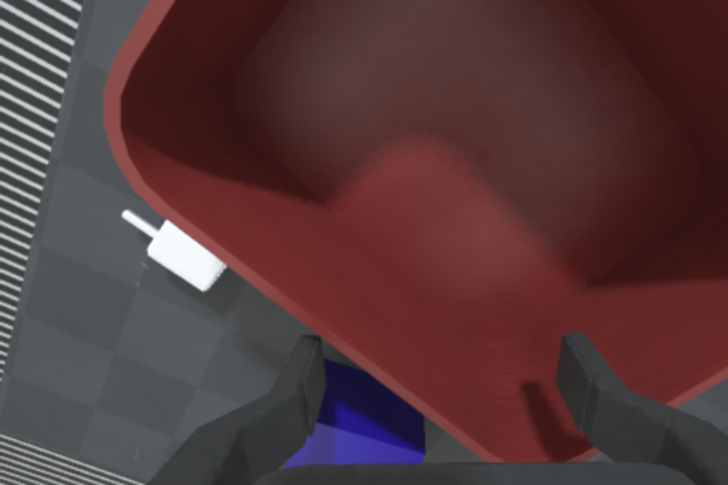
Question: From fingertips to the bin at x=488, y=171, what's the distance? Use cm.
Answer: My estimate: 8.7 centimetres.

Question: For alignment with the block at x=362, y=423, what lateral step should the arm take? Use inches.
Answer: Probably 1.3 inches to the left.

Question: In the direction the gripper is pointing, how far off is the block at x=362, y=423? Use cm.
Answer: Something like 3.9 centimetres.

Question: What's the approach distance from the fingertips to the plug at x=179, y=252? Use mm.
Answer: Close to 52 millimetres.

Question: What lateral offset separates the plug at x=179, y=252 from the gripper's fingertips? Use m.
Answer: 0.109 metres to the left.

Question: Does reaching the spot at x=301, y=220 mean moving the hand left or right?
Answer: Looks like left.

